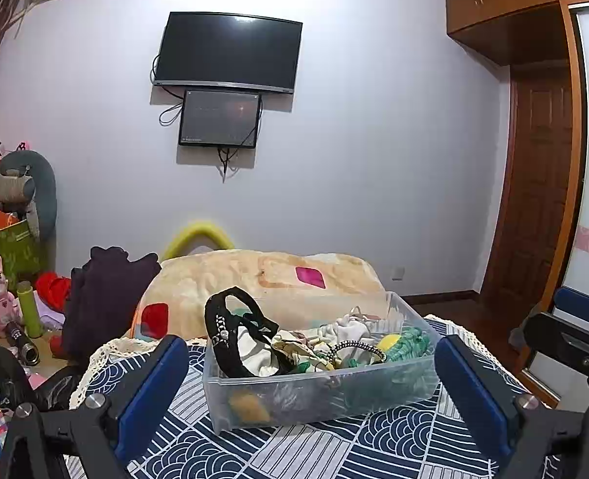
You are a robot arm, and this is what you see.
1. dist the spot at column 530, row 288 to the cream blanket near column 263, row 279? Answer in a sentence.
The estimated distance from the cream blanket near column 263, row 279 to the spot at column 530, row 288 is 1963 mm.
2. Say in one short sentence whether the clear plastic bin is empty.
No, the clear plastic bin has fabric items in it.
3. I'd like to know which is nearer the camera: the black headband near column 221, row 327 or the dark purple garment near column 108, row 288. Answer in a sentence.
Of the black headband near column 221, row 327 and the dark purple garment near column 108, row 288, the camera is closer to the black headband.
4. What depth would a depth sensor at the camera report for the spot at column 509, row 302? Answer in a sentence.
The spot at column 509, row 302 is at a depth of 1825 mm.
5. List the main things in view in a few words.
Wall screens, clear bin of fabric accessories, patterned tablecloth, cream blanket, dark garment, brown door, gripper jaws
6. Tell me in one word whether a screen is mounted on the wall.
Yes
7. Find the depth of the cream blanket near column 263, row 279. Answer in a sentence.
The estimated depth of the cream blanket near column 263, row 279 from the camera is 809 mm.
